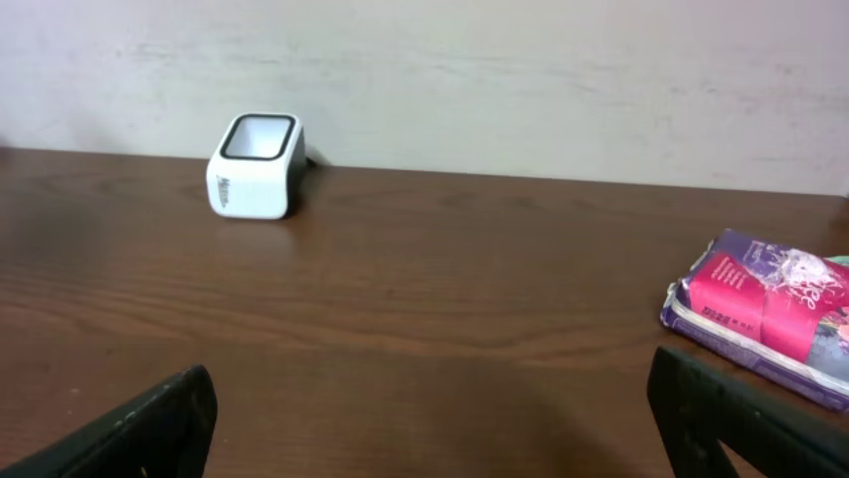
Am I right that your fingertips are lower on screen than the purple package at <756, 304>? Yes.
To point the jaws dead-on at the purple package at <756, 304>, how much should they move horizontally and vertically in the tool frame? 24.1 centimetres right / 10.0 centimetres down.
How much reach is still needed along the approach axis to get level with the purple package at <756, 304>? Around 18.9 centimetres.
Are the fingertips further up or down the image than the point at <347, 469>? Up.
